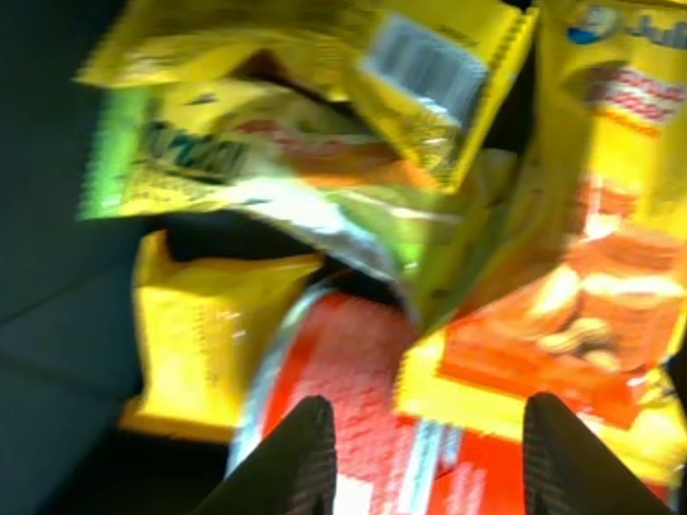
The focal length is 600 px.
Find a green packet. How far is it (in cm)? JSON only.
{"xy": [226, 143], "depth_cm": 15.5}
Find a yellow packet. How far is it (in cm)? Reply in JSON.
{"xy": [213, 299], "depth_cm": 17.8}
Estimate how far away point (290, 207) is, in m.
0.15
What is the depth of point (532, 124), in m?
0.15
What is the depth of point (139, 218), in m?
0.19
